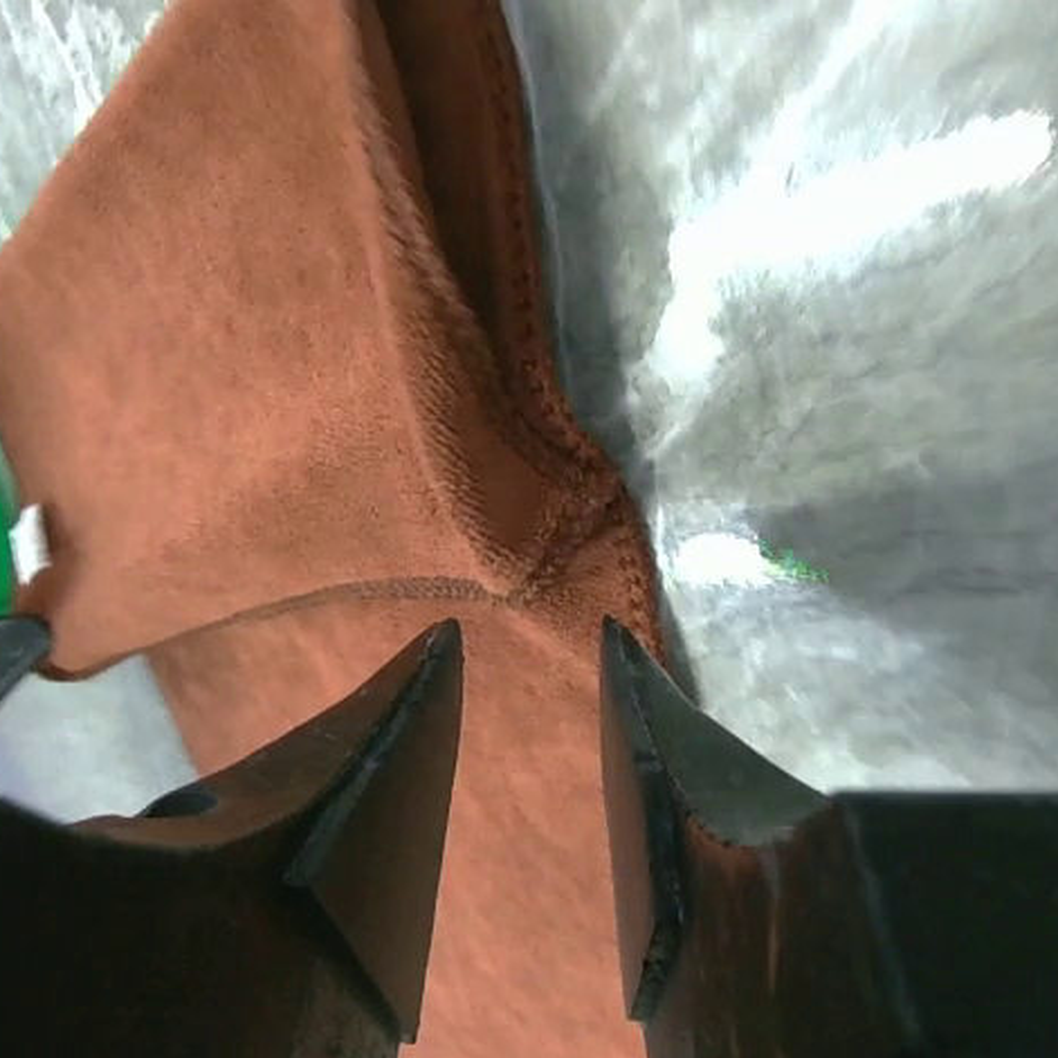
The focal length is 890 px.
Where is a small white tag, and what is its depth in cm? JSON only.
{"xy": [30, 533], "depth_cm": 32.5}
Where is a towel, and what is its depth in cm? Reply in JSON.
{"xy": [250, 349], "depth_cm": 22.1}
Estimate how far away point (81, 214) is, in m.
0.245
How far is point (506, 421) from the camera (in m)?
0.157
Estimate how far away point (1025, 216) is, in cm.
10.9
